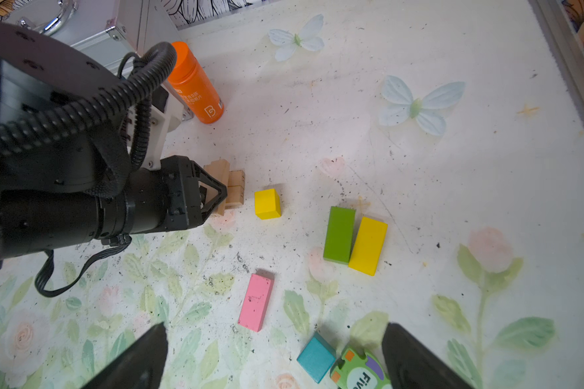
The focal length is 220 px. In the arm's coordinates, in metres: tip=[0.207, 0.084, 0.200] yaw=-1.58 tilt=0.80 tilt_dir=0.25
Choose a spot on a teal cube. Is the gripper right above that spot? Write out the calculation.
Teal cube: at (317, 357)
Going straight down, the gripper lands at: (313, 301)
Error right in the picture ≈ 0.004 m
Error up in the picture ≈ -0.049 m
Picture right, in the arm's axes = (cos(yaw), sin(yaw)) = (cos(-1.58), sin(-1.58)) = (-0.009, -1.000)
Picture up, in the arm's axes = (-sin(yaw), cos(yaw)) = (1.000, -0.009)
Move = error right × picture right + error up × picture up = 0.004 × (-0.009, -1.000) + (-0.049) × (1.000, -0.009) = (-0.049, -0.004) m
New position = tip + move = (0.207, 0.084) + (-0.049, -0.004) = (0.158, 0.080) m
Distance to move = √((-0.049)² + (-0.004)²) = 0.049 m
Lined up (within 0.02 m)? 0.049 ≥ 0.02, so no
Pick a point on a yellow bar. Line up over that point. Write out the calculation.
Yellow bar: at (372, 230)
Going straight down, the gripper lands at: (313, 301)
Error right in the picture ≈ 0.076 m
Error up in the picture ≈ 0.077 m
Picture right, in the arm's axes = (cos(yaw), sin(yaw)) = (cos(-1.58), sin(-1.58)) = (-0.009, -1.000)
Picture up, in the arm's axes = (-sin(yaw), cos(yaw)) = (1.000, -0.009)
Move = error right × picture right + error up × picture up = 0.076 × (-0.009, -1.000) + 0.077 × (1.000, -0.009) = (0.076, -0.077) m
New position = tip + move = (0.207, 0.084) + (0.076, -0.077) = (0.283, 0.007) m
Distance to move = √(0.076² + (-0.077)²) = 0.108 m
Lined up to begin with (within 0.02 m)? 0.108 ≥ 0.02, so no
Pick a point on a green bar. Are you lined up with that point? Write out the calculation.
Green bar: at (337, 249)
Going straight down, the gripper lands at: (313, 301)
Error right in the picture ≈ 0.034 m
Error up in the picture ≈ 0.054 m
Picture right, in the arm's axes = (cos(yaw), sin(yaw)) = (cos(-1.58), sin(-1.58)) = (-0.009, -1.000)
Picture up, in the arm's axes = (-sin(yaw), cos(yaw)) = (1.000, -0.009)
Move = error right × picture right + error up × picture up = 0.034 × (-0.009, -1.000) + 0.054 × (1.000, -0.009) = (0.054, -0.034) m
New position = tip + move = (0.207, 0.084) + (0.054, -0.034) = (0.261, 0.050) m
Distance to move = √(0.054² + (-0.034)²) = 0.064 m
Lined up (within 0.02 m)? 0.064 ≥ 0.02, so no
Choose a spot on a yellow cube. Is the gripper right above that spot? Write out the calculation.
Yellow cube: at (267, 198)
Going straight down, the gripper lands at: (313, 301)
Error right in the picture ≈ -0.053 m
Error up in the picture ≈ 0.122 m
Picture right, in the arm's axes = (cos(yaw), sin(yaw)) = (cos(-1.58), sin(-1.58)) = (-0.009, -1.000)
Picture up, in the arm's axes = (-sin(yaw), cos(yaw)) = (1.000, -0.009)
Move = error right × picture right + error up × picture up = -0.053 × (-0.009, -1.000) + 0.122 × (1.000, -0.009) = (0.122, 0.052) m
New position = tip + move = (0.207, 0.084) + (0.122, 0.052) = (0.329, 0.136) m
Distance to move = √(0.122² + 0.052²) = 0.133 m
Lined up (within 0.02 m)? 0.133 ≥ 0.02, so no
